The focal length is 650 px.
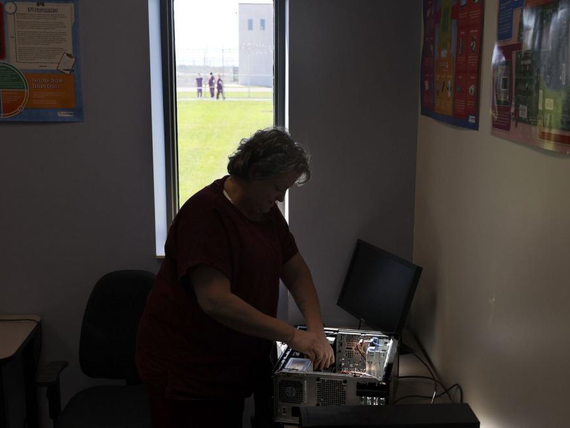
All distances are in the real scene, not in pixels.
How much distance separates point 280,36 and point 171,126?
64cm

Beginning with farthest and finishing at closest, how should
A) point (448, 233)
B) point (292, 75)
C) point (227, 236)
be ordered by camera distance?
point (292, 75), point (448, 233), point (227, 236)

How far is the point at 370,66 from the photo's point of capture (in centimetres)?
272

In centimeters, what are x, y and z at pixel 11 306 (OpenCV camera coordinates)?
(-122, 41, 292)

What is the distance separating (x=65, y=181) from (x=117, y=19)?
0.72m

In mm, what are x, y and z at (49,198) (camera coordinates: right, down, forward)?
(-1021, -66, 2837)

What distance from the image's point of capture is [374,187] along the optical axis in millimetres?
2803

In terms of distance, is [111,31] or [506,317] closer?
[506,317]

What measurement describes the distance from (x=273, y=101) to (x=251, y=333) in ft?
4.86

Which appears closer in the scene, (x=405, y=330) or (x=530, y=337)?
(x=530, y=337)

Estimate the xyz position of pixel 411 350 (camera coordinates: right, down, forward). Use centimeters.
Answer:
(50, 54, 261)

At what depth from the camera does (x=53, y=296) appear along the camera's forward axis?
2.93 m

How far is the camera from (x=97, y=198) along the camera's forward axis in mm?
2847

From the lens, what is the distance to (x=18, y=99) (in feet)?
9.00

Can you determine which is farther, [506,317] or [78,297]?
[78,297]

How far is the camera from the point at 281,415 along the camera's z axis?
6.34 feet

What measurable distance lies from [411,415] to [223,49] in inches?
78.0

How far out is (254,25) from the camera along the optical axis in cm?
293

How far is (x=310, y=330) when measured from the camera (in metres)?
2.06

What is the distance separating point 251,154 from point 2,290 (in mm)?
1666

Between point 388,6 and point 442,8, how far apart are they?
0.44m

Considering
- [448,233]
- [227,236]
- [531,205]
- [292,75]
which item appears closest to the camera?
[531,205]

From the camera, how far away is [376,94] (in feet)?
8.98
